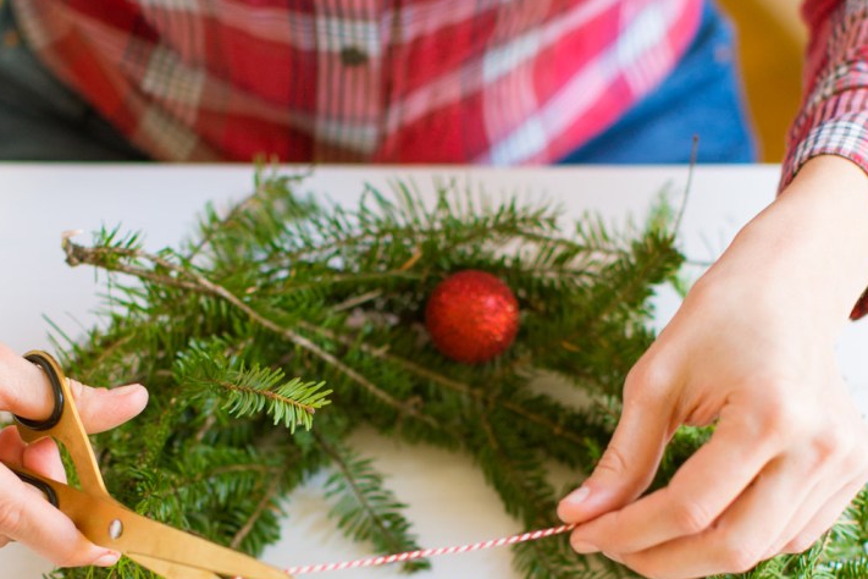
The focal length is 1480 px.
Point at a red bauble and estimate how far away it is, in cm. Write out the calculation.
Position in the image: (473, 316)
Opposite edges: (434, 341), (512, 291)
Size in the image = sqrt((512 - 434)**2 + (341 - 291)**2) = 93 px
Real size ~ 4.0 cm
Depth = focal length * real size / size in the image = 1480 * 4.0 / 93 = 63.7 cm
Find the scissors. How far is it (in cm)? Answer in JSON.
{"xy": [130, 525], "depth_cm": 51.7}
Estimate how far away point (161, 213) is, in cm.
75.3
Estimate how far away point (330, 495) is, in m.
0.65
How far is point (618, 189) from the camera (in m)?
0.76
